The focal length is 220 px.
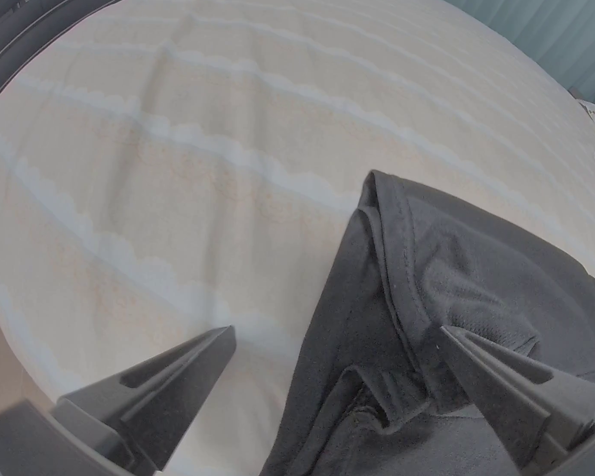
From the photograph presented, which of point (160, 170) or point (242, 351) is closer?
point (242, 351)

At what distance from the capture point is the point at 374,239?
107 millimetres

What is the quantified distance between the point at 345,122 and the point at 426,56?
0.203 metres

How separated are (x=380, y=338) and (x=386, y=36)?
1.067ft

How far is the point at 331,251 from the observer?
0.109 m

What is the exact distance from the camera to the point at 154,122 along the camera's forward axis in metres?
0.124

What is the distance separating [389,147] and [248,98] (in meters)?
0.104

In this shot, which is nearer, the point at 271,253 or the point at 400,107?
the point at 271,253

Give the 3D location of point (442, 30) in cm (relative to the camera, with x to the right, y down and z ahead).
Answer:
(26.1, -39.6, 26.0)

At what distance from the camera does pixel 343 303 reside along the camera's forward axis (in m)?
0.098

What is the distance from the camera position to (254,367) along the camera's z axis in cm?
8.9

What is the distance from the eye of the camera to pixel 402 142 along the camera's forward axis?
13.9 cm

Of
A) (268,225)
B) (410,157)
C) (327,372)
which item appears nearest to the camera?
(327,372)

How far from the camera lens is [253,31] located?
171 mm

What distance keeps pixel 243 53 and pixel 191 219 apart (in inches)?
6.08

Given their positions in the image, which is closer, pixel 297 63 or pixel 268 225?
pixel 268 225

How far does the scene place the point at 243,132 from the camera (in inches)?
5.02

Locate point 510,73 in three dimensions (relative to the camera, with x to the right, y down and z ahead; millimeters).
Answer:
(428, -340, 254)

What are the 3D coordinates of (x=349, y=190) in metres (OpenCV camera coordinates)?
(0.029, -0.027, 0.122)

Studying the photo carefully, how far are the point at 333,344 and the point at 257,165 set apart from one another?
0.098 m

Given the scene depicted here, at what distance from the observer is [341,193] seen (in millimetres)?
121

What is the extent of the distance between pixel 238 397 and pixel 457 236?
13.6cm

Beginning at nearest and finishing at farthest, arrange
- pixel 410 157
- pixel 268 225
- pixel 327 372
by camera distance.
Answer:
pixel 327 372, pixel 268 225, pixel 410 157
